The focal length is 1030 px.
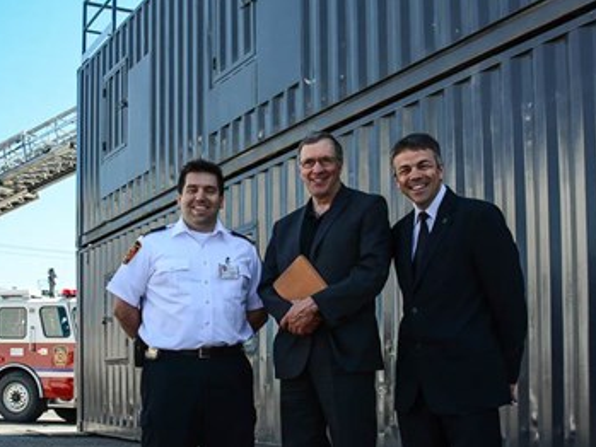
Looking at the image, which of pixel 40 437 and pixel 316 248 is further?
pixel 40 437

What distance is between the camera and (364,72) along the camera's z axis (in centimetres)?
634

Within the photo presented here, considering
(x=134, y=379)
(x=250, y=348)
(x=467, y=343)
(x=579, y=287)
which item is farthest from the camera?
(x=134, y=379)

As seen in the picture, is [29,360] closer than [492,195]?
No

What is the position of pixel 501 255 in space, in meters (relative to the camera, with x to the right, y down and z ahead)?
(0.65, 0.10, 3.35)

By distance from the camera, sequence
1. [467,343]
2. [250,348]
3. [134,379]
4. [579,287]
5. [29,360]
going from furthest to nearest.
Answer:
[29,360] → [134,379] → [250,348] → [579,287] → [467,343]

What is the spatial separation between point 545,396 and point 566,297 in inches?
18.4

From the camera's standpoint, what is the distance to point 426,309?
3.37 meters

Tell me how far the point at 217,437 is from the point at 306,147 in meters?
1.08

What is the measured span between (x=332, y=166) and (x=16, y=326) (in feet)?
44.1

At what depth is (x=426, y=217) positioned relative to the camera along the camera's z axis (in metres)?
3.48

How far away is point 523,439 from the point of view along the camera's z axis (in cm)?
487

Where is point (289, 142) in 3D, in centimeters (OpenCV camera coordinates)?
(-6, -57, 722)

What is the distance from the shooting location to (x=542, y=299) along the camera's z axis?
4.81 m

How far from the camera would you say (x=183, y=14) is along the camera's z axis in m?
9.32

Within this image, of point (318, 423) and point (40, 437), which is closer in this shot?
point (318, 423)

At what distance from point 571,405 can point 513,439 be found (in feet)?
1.46

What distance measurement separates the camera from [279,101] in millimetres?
7435

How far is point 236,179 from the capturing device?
8107mm

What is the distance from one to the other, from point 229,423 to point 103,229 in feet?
26.7

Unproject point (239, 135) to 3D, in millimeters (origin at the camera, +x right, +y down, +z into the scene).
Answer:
(-454, -688, 8025)

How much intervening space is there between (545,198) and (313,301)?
181 cm

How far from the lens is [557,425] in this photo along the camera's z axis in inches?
184
